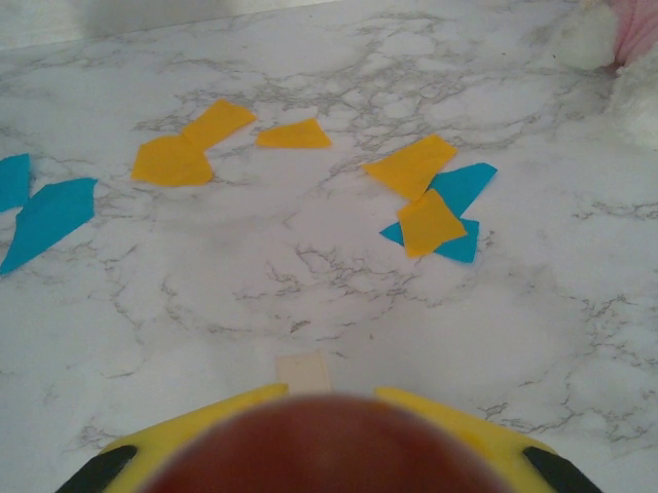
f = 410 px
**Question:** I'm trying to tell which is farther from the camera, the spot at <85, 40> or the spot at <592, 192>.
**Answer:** the spot at <85, 40>

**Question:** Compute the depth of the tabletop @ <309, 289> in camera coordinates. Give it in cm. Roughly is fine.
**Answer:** 29 cm

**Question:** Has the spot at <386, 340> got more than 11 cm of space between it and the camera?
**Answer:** yes

